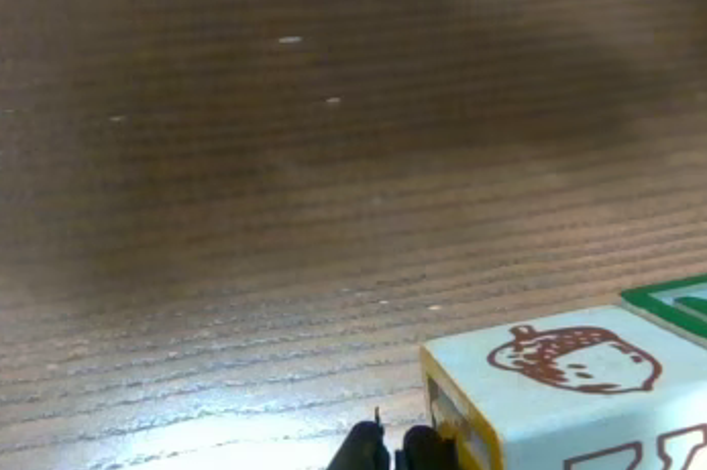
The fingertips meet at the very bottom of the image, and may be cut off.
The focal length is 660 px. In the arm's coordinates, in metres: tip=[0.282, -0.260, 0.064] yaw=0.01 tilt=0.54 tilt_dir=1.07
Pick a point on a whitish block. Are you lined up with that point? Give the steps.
Whitish block: at (604, 420)
Where the gripper would land: (311, 363)
Gap right in the picture ≈ 0.019 m
Gap up in the picture ≈ 0.011 m (as if seen from straight overhead; perspective puts the point's pixel below the landing spot)
Picture right, in the arm's axes = (cos(yaw), sin(yaw)) = (cos(0.01), sin(0.01)) = (1.000, 0.010)
Picture up, in the arm's axes = (-sin(yaw), cos(yaw)) = (-0.010, 1.000)
Move = gap right * picture right + gap up * picture up = 0.019 * (1.000, 0.010) + 0.011 * (-0.010, 1.000) = (0.019, 0.011) m
Goal = tip + move = (0.282, -0.260) + (0.019, 0.011) = (0.301, -0.249) m
Length of the move = sqrt(0.019^2 + 0.011^2) = 0.022 m
Lined up (within 0.02 m)? 0.022 >= 0.02, so no
